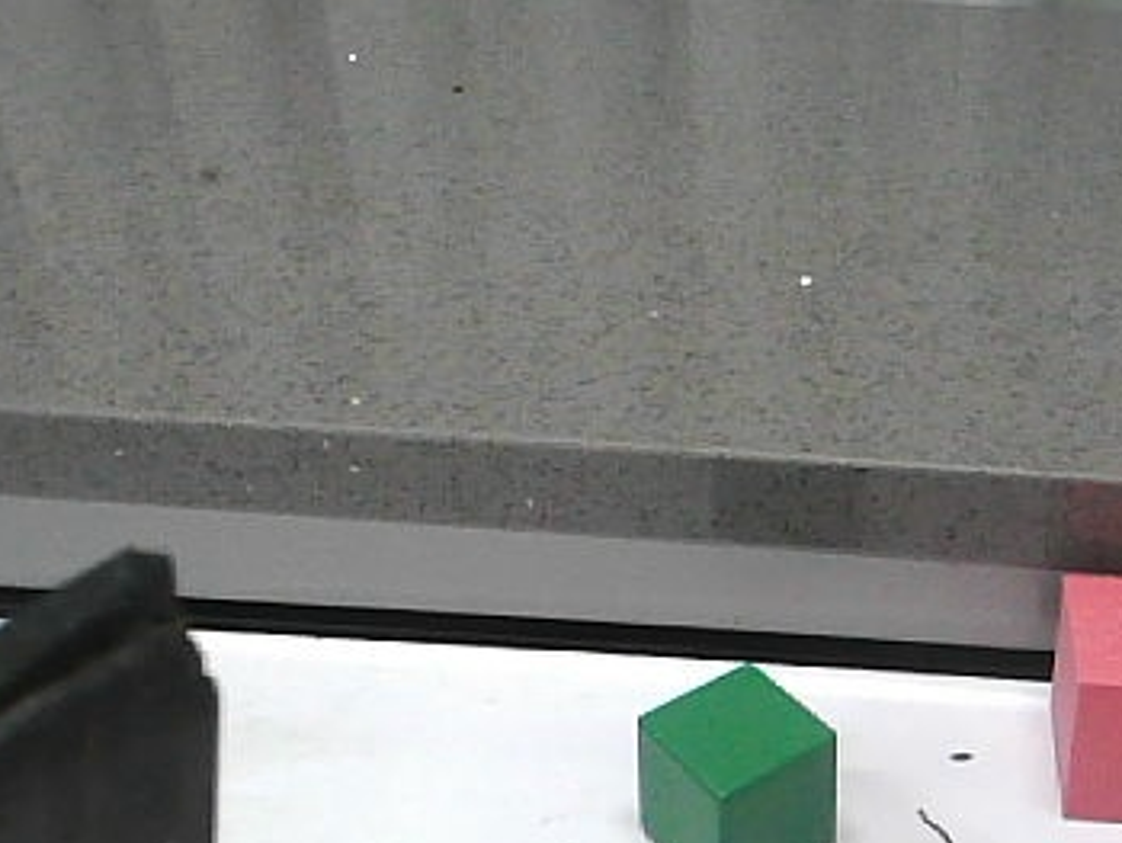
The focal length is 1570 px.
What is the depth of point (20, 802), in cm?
8.0
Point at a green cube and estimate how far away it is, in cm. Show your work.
Position in the image: (732, 758)
Edge pixels: (648, 836), (827, 729)
Size in pixels = √((827 − 648)² + (836 − 729)²) = 209 px
True size ≈ 7.3 cm
Depth = focal length × true size / size in pixels = 1570 × 7.3 / 209 = 54.8 cm
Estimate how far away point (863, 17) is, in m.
1.098
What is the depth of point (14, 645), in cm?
8.2
